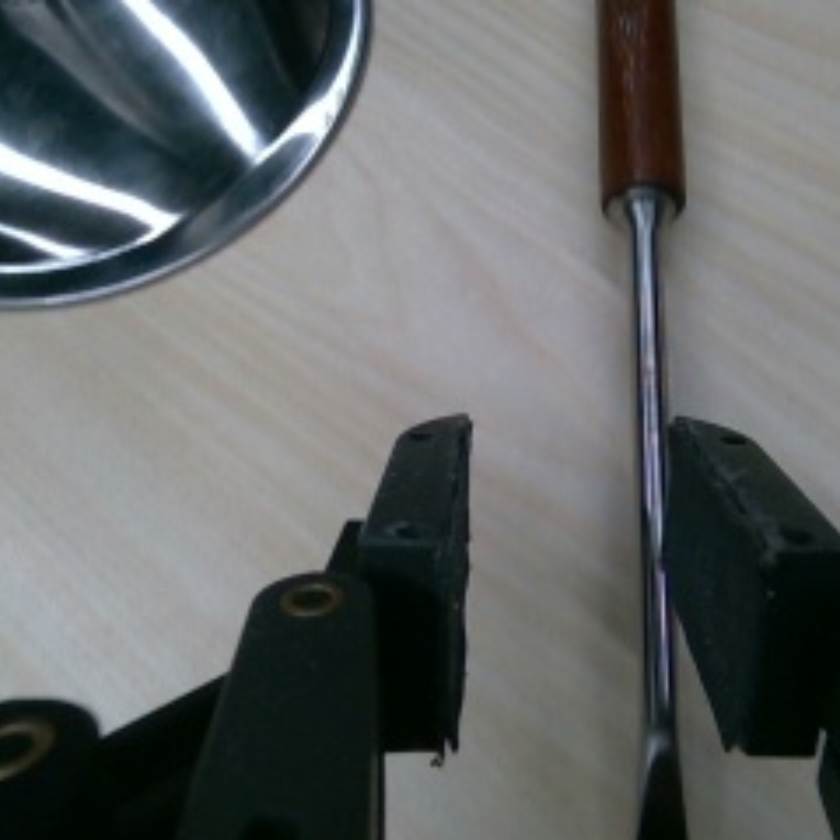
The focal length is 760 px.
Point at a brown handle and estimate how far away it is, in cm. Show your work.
Location: (624, 78)
Endpoints: (599, 106), (676, 103)
Size in pixels = √((676 - 599)² + (106 - 103)²) = 77 px
Physical size ≈ 1.6 cm
Distance = focal length · physical size / size in pixels = 760 · 1.6 / 77 = 15.8 cm
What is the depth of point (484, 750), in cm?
13.9
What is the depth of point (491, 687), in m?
0.142
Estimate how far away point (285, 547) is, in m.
0.153
